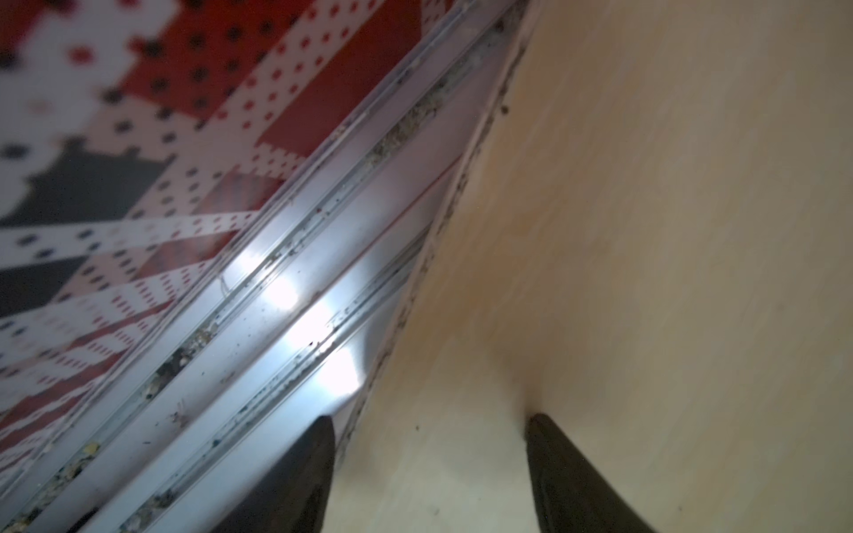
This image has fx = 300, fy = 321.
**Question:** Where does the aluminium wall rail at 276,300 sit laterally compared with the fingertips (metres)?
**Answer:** I'd say 0.074 m to the left.

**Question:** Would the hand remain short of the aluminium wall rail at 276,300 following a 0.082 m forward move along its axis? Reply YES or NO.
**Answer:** NO

